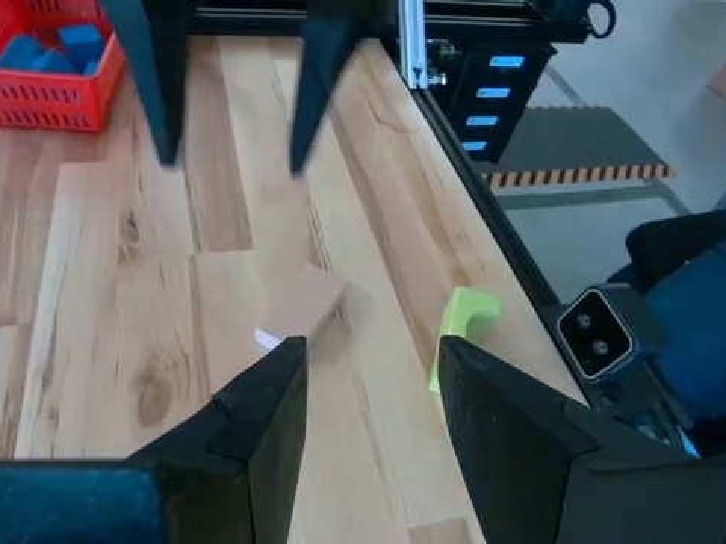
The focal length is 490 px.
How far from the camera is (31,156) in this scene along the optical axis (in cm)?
35.6

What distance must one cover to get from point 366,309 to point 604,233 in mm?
1618

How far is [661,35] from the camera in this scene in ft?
9.741

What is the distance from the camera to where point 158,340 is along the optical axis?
281 mm

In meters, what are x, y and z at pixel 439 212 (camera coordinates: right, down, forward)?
(0.060, -0.048, 0.396)

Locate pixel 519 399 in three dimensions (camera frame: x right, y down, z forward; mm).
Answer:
(24, 19, 75)

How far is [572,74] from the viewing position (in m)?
2.463

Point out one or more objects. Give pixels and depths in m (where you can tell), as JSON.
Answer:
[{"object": "red bin", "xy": [18, 65]}, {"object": "tan wood block", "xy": [303, 304], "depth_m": 0.300}]

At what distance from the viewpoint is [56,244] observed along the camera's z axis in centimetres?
31.1

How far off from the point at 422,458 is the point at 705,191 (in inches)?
86.90

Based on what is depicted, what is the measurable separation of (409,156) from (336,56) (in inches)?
10.39

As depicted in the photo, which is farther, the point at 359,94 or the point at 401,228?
the point at 359,94

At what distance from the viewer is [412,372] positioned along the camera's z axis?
0.299 m

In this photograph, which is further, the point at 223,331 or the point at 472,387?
the point at 223,331

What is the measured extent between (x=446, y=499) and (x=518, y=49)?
1.854 feet

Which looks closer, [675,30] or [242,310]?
[242,310]

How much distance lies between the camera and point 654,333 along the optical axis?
0.923 ft

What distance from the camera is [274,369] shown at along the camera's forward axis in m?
0.087
